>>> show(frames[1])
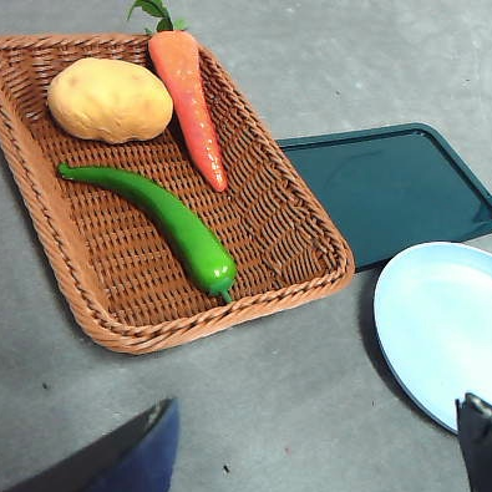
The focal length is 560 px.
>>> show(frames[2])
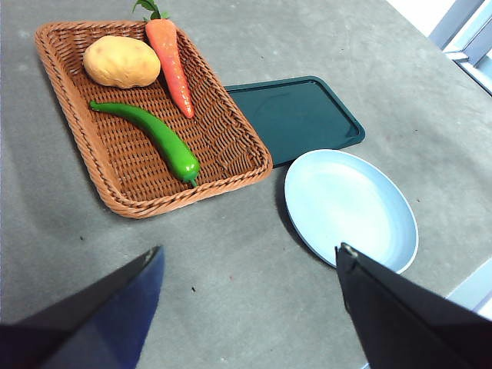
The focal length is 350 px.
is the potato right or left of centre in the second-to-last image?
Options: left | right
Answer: left
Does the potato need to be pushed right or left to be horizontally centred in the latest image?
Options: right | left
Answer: right
